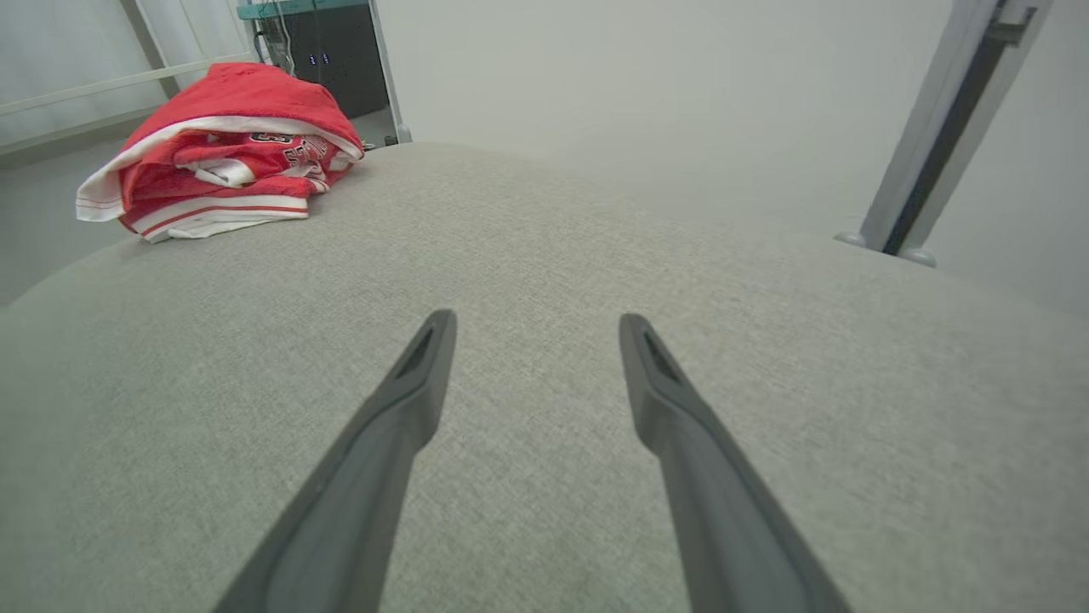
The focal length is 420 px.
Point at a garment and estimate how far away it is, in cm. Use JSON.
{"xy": [221, 149], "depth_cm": 32.4}
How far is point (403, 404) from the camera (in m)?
0.077
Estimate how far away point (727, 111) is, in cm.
55.5
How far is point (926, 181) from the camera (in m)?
0.469
